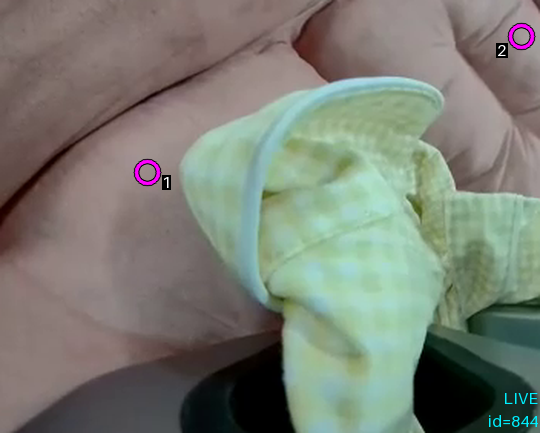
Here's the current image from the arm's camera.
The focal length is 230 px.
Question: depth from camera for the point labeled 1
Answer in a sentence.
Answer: Its depth is about 10cm.

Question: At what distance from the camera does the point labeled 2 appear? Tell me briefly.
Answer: Somewhere near 11cm.

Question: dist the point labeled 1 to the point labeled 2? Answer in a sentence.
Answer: My estimate is 34cm.

